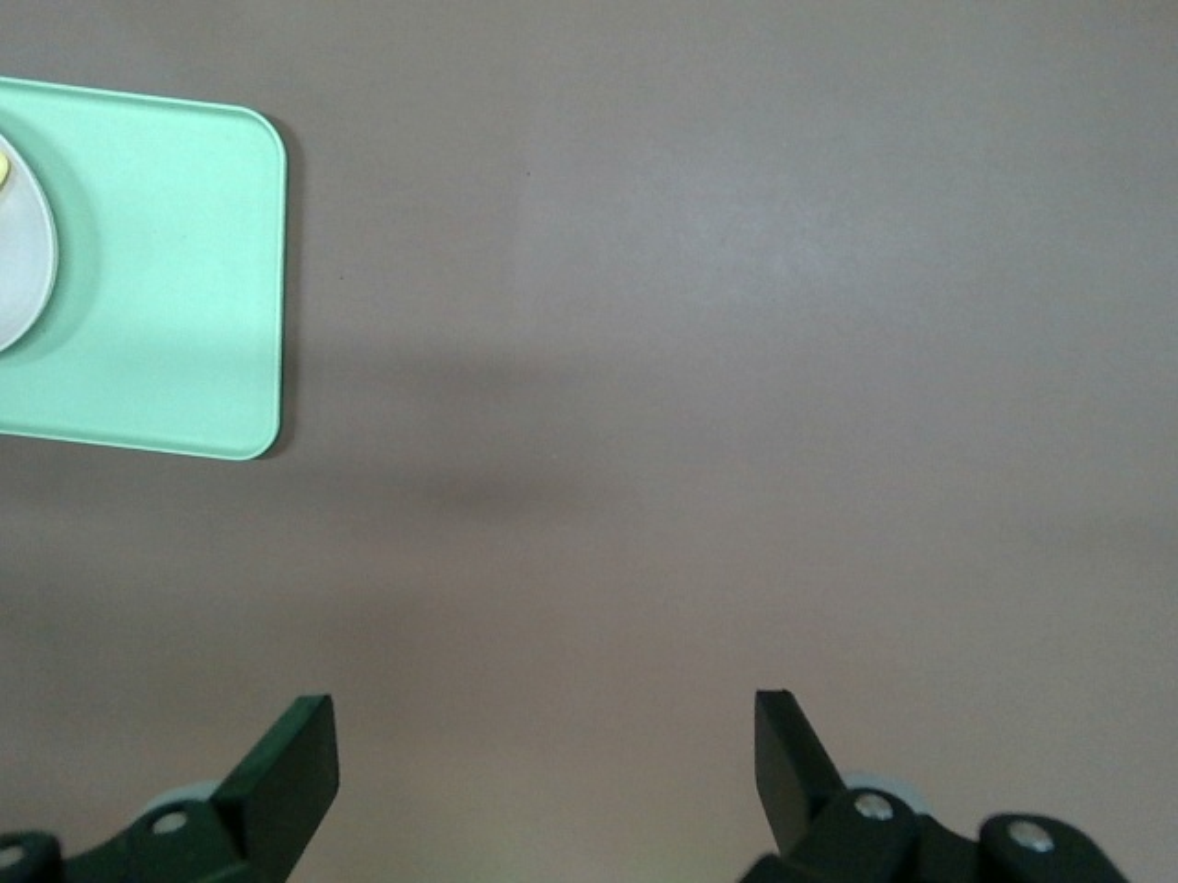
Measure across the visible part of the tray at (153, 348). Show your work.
Real size ~ 26.8 cm
Edge pixels: (135, 447), (144, 96)
Apparent size = sqrt((144 - 135)**2 + (447 - 96)**2) = 351 px
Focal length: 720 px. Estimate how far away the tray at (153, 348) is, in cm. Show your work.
Depth = focal length * real size / apparent size = 720 * 26.8 / 351 = 55.0 cm
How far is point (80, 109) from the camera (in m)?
0.522
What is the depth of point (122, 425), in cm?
57.0
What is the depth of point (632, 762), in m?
0.629
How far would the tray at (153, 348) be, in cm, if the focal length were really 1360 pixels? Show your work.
Depth = focal length * real size / apparent size = 1360 * 26.8 / 351 = 103.8 cm
